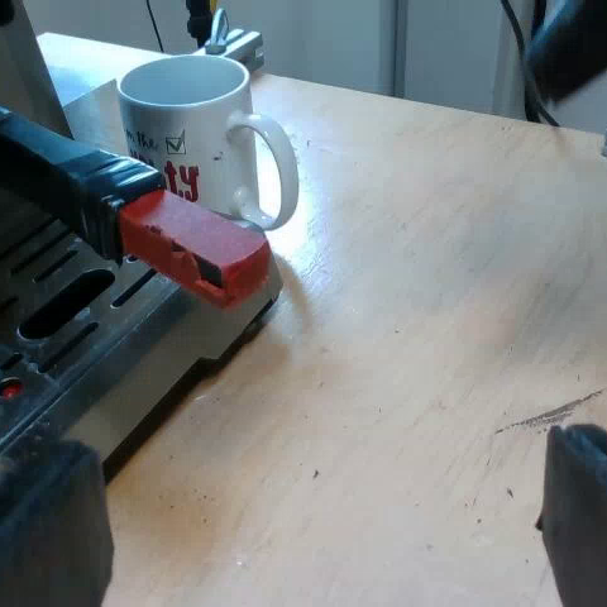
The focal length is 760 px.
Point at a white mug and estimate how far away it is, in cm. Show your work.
Location: (200, 146)
Edges: (157, 59), (255, 223)
Apparent span = √((255 - 157)² + (223 - 59)²) = 191 px
Real span ≈ 12.2 cm
Distance from the camera = focal length × real span / apparent span = 760 × 12.2 / 191 = 48.5 cm
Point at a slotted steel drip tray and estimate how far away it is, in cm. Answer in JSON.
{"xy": [32, 328], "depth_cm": 35.3}
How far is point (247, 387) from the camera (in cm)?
39.2
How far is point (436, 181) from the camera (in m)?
0.550
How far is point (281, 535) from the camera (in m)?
0.322
